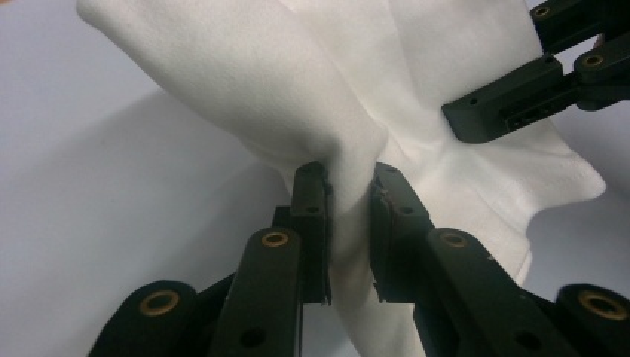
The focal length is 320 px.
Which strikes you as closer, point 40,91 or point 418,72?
point 418,72

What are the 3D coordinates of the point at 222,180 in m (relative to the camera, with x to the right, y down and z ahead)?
(-0.057, 0.001, 0.197)

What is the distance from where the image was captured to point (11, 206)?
172mm

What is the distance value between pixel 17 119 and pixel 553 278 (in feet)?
1.138

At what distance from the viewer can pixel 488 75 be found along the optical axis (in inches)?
4.45

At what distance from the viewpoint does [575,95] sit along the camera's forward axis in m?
0.111

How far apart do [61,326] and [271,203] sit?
118mm

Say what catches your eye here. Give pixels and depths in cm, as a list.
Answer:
- pale blue table (89,223): 17.4 cm
- cloth (312,82): 9.0 cm

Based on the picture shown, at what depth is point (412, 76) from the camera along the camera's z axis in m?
0.113

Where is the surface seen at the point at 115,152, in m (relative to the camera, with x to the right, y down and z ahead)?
(-0.121, -0.016, 0.194)

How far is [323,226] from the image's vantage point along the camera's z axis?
0.076 meters

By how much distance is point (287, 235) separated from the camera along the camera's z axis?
0.072 meters

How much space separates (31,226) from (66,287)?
0.040 metres

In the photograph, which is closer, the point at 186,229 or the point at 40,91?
the point at 186,229

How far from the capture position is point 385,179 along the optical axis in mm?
91

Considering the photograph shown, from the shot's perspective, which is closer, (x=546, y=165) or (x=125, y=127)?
(x=546, y=165)

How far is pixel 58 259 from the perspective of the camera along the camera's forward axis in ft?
0.539
